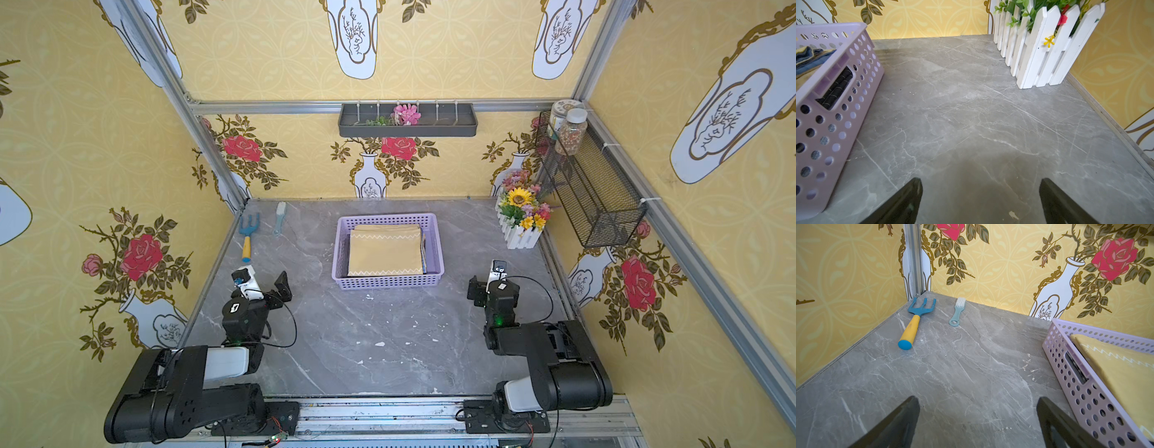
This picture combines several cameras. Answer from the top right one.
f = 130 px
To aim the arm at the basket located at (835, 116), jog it 16.2 centimetres to the left and 2.1 centimetres up.
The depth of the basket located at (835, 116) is 14.2 centimetres.
